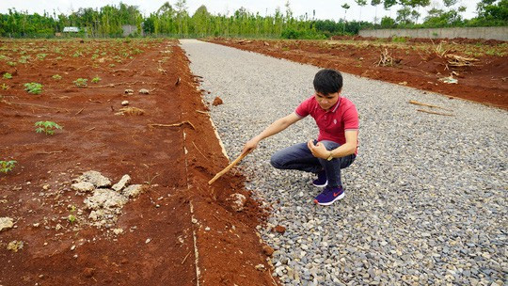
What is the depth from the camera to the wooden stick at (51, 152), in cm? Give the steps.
Opposite edges: (36, 153), (62, 152)
Actual span parallel to the image plane ≈ 33.0 cm
Span in pixels = √((62 - 36)² + (153 - 152)²) = 26 px
Focal length ≈ 330 px
Depth = focal length × actual span / span in pixels = 330 × 33.0 / 26 = 418.8 cm
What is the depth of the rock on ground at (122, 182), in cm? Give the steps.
Opposite edges: (114, 190), (130, 175)
Actual span parallel to the image plane ≈ 23.2 cm
Span in pixels = √((130 - 114)² + (190 - 175)²) = 22 px
Depth = focal length × actual span / span in pixels = 330 × 23.2 / 22 = 348.0 cm
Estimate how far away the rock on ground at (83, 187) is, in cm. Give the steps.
Opposite edges: (71, 187), (95, 187)
Actual span parallel to the image plane ≈ 24.3 cm
Span in pixels = 95 - 71 = 24 px
Depth = focal length × actual span / span in pixels = 330 × 24.3 / 24 = 334.1 cm
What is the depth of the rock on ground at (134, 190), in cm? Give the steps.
Opposite edges: (122, 195), (143, 184)
Actual span parallel to the image plane ≈ 23.8 cm
Span in pixels = √((143 - 122)² + (195 - 184)²) = 24 px
Depth = focal length × actual span / span in pixels = 330 × 23.8 / 24 = 327.2 cm
